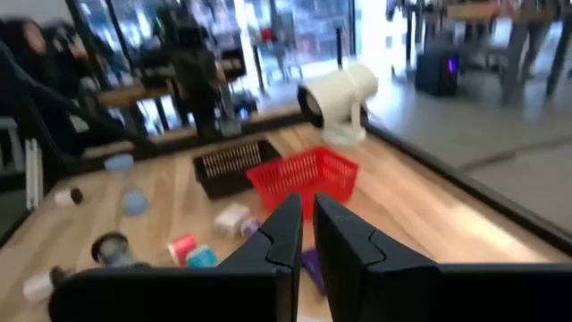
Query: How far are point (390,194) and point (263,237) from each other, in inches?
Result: Roughly 17.2 in in a straight line.
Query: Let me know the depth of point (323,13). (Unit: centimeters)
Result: Around 398.0 cm.
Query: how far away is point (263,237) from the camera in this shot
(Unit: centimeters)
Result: Somewhere near 7.1 cm.
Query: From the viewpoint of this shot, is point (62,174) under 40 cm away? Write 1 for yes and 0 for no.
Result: 0
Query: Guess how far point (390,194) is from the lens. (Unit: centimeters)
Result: 46.9 cm, roughly.
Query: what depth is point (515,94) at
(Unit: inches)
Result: Roughly 109.4 in.
